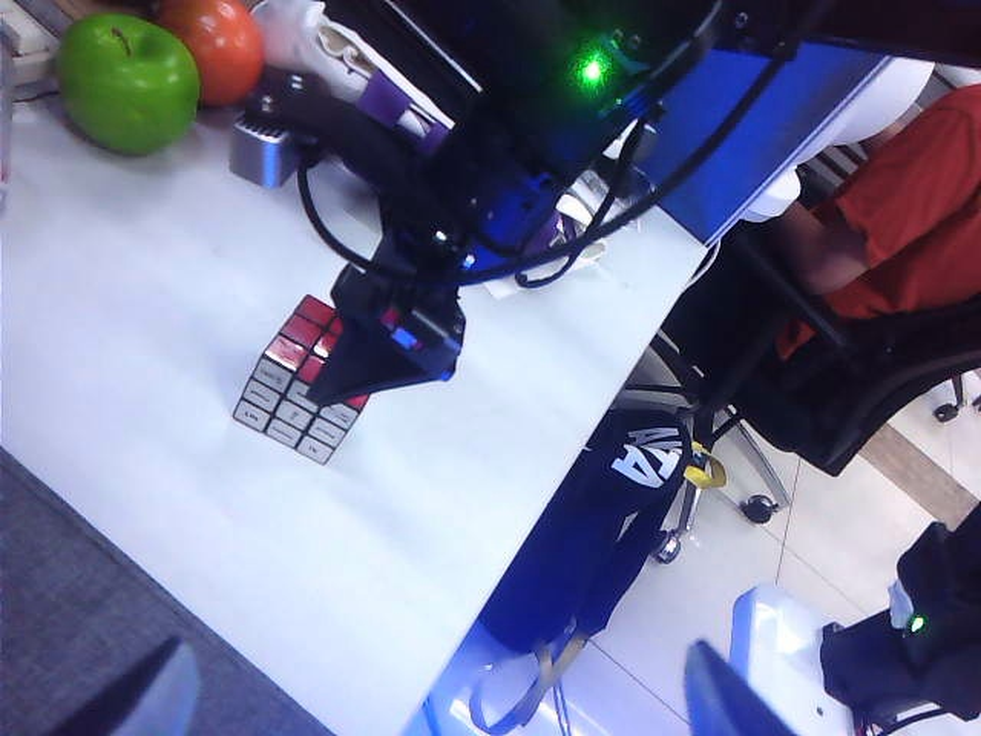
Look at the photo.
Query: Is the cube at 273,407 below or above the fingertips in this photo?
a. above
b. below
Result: a.
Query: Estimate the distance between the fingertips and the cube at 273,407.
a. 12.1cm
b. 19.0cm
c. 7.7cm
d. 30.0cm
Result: d.
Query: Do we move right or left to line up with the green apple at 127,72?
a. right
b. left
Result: b.
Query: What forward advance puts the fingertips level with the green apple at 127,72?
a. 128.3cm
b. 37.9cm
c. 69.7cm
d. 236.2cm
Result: b.
